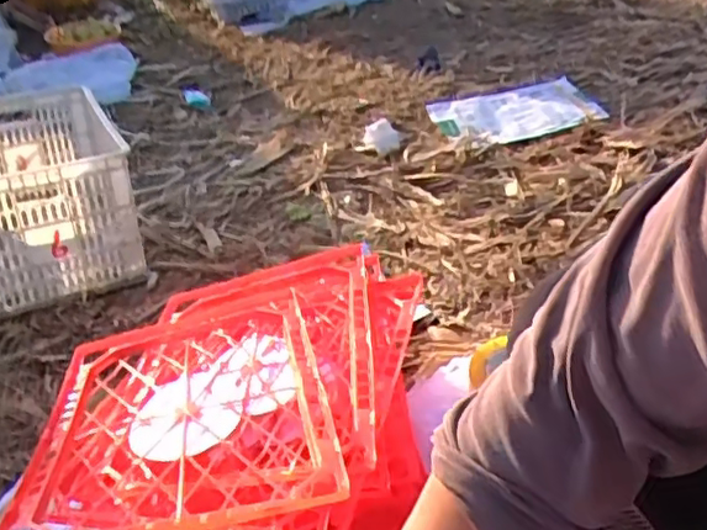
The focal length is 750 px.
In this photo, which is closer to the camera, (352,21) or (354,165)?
(354,165)

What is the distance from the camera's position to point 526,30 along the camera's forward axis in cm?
214.3

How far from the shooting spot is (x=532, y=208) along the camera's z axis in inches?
57.10

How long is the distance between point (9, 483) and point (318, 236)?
655 mm

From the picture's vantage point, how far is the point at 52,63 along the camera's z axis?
1.940 meters

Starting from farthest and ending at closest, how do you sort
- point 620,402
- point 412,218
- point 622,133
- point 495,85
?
point 495,85 → point 622,133 → point 412,218 → point 620,402

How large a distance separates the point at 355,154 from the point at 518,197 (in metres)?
0.391

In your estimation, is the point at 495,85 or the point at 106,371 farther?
the point at 495,85

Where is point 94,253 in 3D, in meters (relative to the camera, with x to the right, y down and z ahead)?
(-0.442, -0.020, 1.283)

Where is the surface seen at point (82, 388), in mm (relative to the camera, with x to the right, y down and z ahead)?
(-310, 142, 859)

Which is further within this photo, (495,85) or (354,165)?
(495,85)

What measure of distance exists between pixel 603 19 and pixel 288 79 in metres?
0.977

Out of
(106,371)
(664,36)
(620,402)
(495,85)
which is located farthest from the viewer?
(664,36)

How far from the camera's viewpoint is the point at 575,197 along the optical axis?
1462 mm

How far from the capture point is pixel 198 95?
1880 mm

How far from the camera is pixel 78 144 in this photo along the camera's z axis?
4.942 feet

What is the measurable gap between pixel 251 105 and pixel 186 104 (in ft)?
0.530

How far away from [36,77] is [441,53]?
41.53 inches

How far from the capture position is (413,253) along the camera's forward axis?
1.378m

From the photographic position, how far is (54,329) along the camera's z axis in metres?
1.252

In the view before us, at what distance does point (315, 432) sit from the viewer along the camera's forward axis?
2.326ft

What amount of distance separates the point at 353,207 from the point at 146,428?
817 mm

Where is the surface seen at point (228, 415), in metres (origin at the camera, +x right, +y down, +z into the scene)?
(-0.126, 0.153, 0.761)
